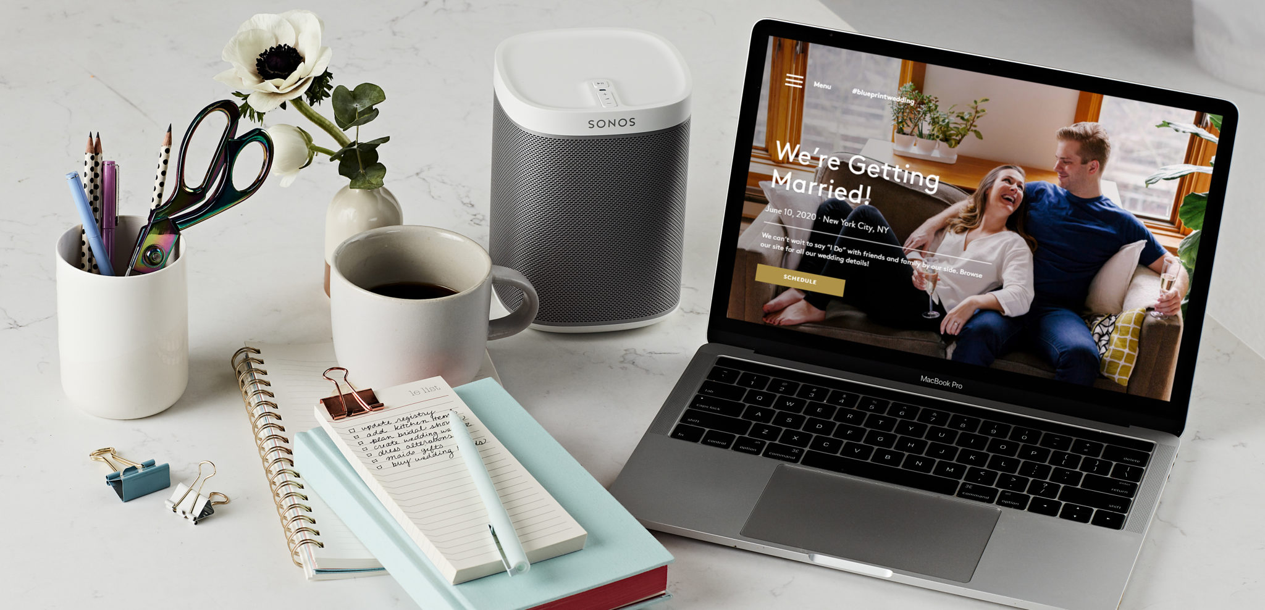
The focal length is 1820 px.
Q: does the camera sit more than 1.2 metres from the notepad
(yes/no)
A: No
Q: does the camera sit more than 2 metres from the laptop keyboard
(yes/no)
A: No
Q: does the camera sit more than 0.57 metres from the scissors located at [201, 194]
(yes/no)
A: Yes
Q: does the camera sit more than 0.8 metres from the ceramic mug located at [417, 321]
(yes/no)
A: Yes
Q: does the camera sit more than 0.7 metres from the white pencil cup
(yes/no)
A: Yes
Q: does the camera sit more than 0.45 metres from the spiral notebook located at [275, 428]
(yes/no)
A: Yes
